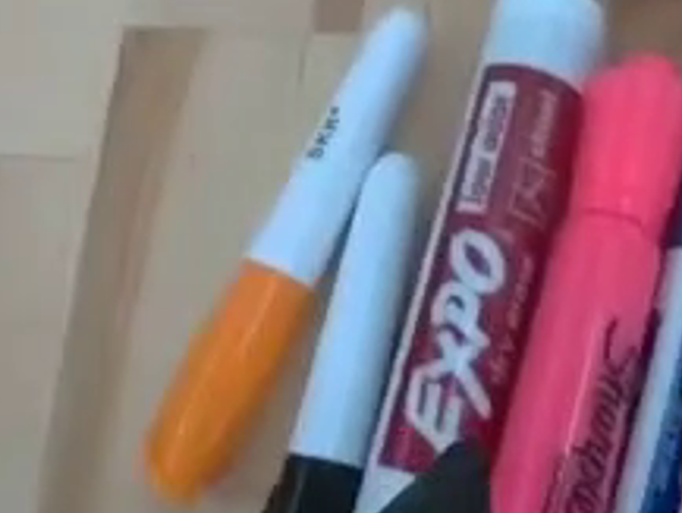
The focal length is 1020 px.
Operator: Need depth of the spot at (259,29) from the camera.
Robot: 0.189m
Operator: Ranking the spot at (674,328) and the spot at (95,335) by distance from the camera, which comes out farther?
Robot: the spot at (95,335)
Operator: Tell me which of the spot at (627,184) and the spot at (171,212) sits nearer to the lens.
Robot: the spot at (627,184)
